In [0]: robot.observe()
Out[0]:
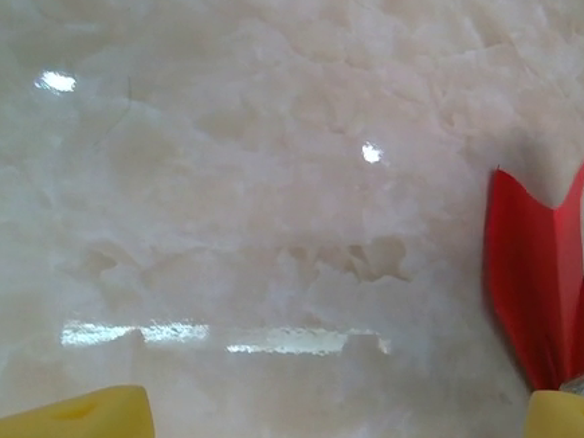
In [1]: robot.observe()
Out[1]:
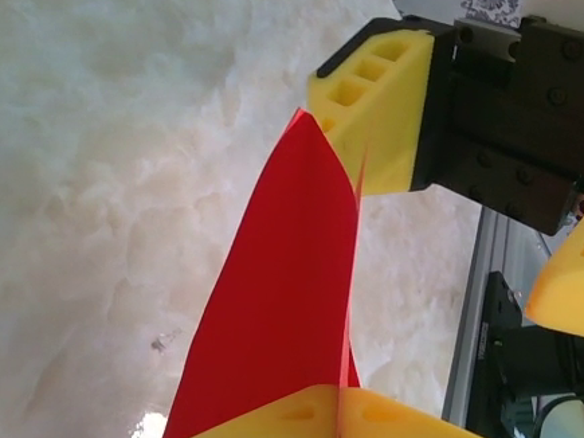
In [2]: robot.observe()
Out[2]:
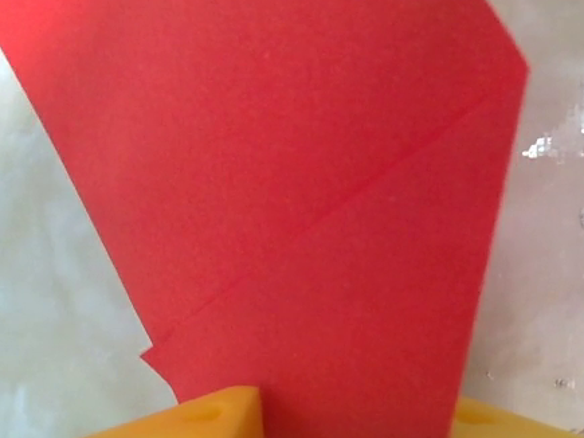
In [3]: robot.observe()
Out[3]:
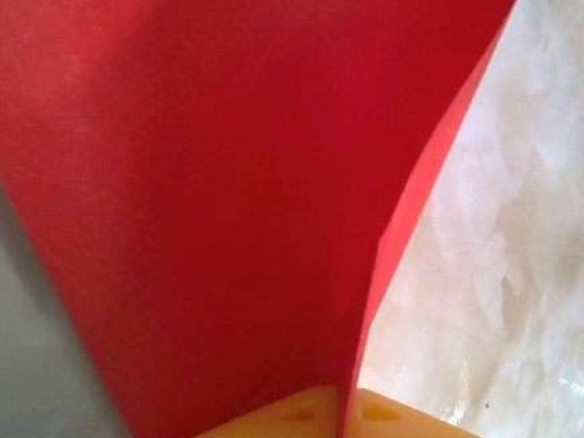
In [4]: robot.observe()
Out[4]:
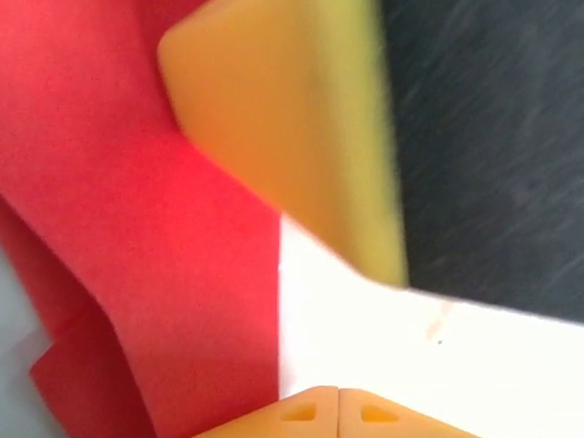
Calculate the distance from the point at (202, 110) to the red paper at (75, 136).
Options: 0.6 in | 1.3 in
0.6 in
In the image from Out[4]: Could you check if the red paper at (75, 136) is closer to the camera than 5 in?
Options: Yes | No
Yes
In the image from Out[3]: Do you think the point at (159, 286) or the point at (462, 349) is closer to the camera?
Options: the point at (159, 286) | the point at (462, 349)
the point at (159, 286)
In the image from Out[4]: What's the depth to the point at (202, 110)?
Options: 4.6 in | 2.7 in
2.7 in
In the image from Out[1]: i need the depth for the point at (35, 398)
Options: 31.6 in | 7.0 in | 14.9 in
7.0 in
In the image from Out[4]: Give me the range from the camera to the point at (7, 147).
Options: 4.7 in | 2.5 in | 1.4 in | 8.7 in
2.5 in
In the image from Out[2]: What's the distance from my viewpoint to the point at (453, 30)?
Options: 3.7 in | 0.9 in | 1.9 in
3.7 in
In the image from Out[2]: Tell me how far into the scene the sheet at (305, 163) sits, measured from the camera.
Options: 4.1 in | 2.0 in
4.1 in
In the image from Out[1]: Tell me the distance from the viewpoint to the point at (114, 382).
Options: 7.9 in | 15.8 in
7.9 in
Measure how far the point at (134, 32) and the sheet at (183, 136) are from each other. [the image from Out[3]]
0.6 in
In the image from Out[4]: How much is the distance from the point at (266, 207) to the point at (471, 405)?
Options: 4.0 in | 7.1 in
4.0 in
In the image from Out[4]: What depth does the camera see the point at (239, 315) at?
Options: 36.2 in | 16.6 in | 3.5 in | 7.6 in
3.5 in
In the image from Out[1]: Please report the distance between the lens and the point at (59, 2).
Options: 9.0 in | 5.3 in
9.0 in
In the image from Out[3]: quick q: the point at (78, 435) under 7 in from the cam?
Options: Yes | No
Yes
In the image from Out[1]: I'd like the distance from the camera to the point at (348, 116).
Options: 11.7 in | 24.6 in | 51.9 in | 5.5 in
5.5 in
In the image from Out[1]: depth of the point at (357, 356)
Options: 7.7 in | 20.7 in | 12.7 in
12.7 in
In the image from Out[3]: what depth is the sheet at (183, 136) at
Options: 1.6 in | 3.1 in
3.1 in
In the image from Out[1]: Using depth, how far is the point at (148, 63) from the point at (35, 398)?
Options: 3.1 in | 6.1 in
6.1 in
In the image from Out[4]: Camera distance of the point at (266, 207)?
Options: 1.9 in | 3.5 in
3.5 in
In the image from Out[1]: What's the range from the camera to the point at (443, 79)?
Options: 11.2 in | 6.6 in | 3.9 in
6.6 in
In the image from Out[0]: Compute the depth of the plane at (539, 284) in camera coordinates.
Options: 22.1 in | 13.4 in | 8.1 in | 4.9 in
13.4 in
